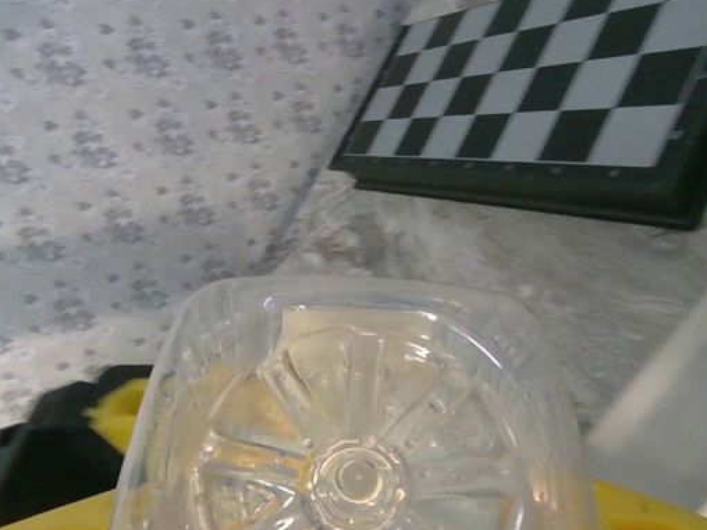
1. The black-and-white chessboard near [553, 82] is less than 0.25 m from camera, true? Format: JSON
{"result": false}
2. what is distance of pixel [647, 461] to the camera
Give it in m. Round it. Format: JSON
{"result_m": 0.28}
